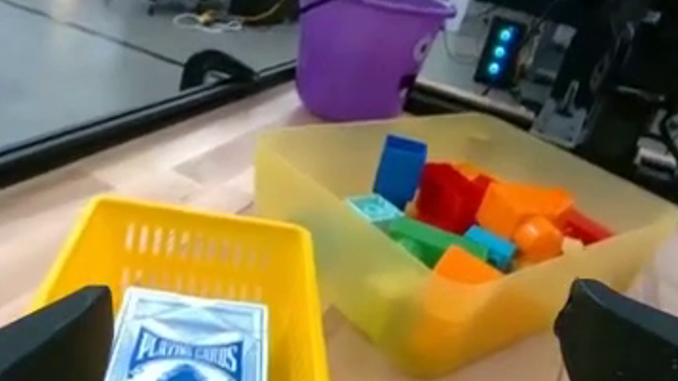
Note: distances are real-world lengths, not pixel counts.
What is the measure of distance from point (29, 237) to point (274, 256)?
0.507ft

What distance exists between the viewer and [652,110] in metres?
0.650

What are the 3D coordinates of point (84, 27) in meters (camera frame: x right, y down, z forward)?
(-1.618, -1.037, 3.776)

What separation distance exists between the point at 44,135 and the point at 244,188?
0.151m

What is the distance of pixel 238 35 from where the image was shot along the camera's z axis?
4.469 m

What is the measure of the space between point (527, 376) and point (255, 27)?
4685 mm

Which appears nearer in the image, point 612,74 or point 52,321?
point 52,321

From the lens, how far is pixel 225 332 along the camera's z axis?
0.850 feet

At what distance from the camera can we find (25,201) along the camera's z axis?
0.384 meters

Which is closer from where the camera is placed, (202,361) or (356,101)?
(202,361)

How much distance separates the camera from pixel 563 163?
19.74 inches

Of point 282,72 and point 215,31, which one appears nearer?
point 282,72

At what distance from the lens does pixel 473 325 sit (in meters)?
0.306

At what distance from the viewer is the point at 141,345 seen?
240mm

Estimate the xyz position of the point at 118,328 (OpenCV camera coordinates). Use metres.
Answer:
(-0.090, 0.057, 0.243)

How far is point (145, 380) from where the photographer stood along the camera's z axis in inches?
8.84

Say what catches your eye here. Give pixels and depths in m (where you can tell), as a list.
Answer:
- bricks (466, 224)
- blue-and-white patterned card box (181, 376): 0.231 m

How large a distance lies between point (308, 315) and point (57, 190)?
0.237m
